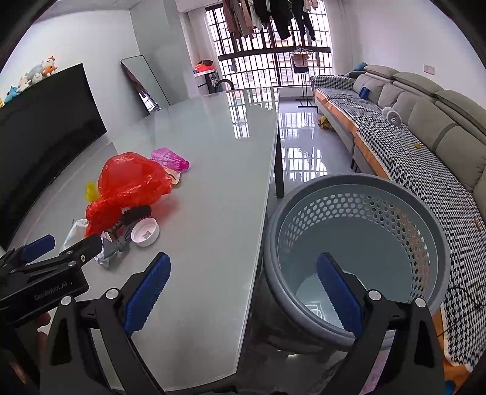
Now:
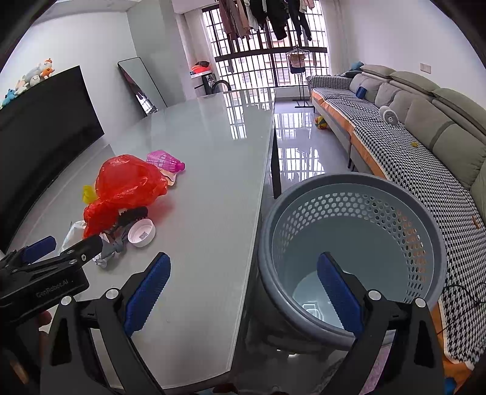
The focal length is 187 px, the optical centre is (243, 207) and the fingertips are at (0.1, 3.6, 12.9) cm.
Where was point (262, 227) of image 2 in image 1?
[268, 227]
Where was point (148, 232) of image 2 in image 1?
[152, 232]
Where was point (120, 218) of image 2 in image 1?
[123, 217]
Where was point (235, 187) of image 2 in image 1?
[240, 186]
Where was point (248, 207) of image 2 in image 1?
[255, 207]
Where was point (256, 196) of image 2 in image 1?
[263, 195]
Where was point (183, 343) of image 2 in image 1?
[185, 343]
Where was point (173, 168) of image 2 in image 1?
[177, 166]
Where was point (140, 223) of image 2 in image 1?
[144, 222]
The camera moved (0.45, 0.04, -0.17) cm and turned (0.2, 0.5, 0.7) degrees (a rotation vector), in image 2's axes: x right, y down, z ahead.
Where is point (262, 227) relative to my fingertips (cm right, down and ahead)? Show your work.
Same point in image 1: (268, 227)
Lens distortion: small
Without the rotation = (268, 227) rotated by (-0.2, -0.5, -0.7) degrees = (267, 227)
Parallax in x = 267 - 262 = 5 px, too small to triangulate
Depth by eye ≈ 22.4 cm
Right of the camera = (x - centre x) * depth / focal length = (262 - 243) * 22.4 / 187 = 2.3 cm
Down from the camera = (y - centre y) * depth / focal length = (227 - 207) * 22.4 / 187 = 2.4 cm
From the fingertips = (right, down, depth) - fingertips = (2.3, 2.4, 22.4) - (0.1, 3.6, 12.9) = (2.2, -1.2, 9.5) cm
Between the fingers? no
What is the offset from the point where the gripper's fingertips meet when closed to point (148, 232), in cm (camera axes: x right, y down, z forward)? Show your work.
Same point in image 1: (152, 232)
Lens distortion: too large to triangulate
Depth by eye ≈ 20.6 cm
Right of the camera ≈ -11.6 cm
Down from the camera ≈ 3.1 cm
From the fingertips = (right, down, depth) - fingertips = (-11.6, 3.1, 20.6) - (0.1, 3.6, 12.9) = (-11.7, -0.5, 7.7) cm
Between the fingers? no
